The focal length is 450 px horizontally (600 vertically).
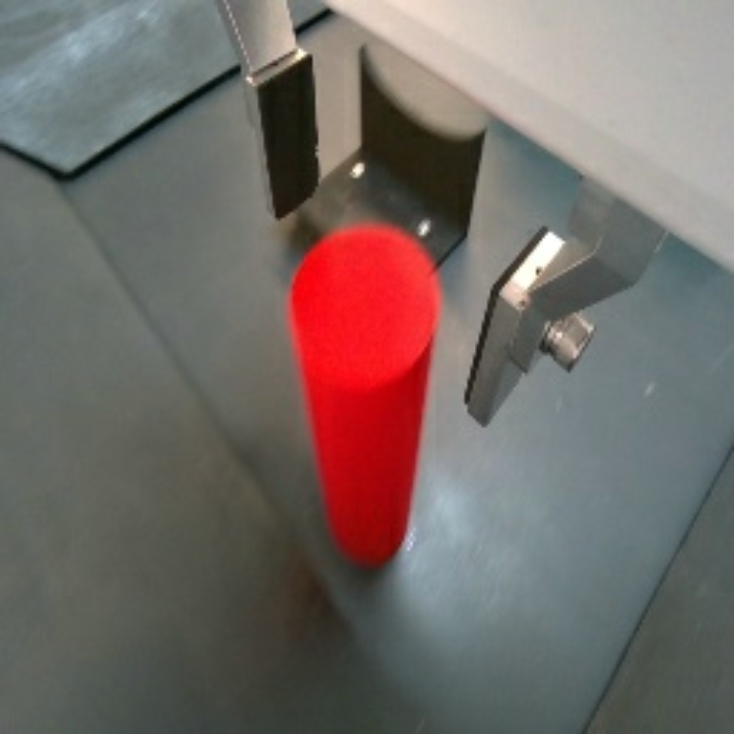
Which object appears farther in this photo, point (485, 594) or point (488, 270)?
point (488, 270)

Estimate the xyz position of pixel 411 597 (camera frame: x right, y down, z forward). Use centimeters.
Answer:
(3.0, 9.7, 25.0)

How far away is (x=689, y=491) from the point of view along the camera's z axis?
27.0 centimetres

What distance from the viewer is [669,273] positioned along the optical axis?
0.341 m

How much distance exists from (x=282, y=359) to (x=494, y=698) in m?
0.203

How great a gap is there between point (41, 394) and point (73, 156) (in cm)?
25.6

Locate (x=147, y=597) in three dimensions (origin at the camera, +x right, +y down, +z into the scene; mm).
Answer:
(-89, 73, 187)

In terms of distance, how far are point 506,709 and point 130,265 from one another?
353mm

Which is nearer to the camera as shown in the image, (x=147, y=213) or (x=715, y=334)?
(x=715, y=334)

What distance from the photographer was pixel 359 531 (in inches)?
8.68

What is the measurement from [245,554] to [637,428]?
0.822 feet

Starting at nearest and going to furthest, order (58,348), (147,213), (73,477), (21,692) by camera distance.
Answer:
(21,692) < (73,477) < (58,348) < (147,213)

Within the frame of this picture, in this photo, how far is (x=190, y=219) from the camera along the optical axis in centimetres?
38.4

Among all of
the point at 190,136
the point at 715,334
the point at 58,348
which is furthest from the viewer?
the point at 190,136

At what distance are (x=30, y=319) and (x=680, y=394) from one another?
0.415 meters

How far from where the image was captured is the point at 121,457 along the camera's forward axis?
0.229 metres

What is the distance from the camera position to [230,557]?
223 mm

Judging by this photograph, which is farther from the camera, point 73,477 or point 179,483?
point 179,483

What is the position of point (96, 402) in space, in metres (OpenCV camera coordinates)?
(-0.145, 0.015, 0.245)

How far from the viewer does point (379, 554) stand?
0.246 m

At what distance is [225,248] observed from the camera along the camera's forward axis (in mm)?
368

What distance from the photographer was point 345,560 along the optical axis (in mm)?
260

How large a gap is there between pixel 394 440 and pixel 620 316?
24.9 centimetres
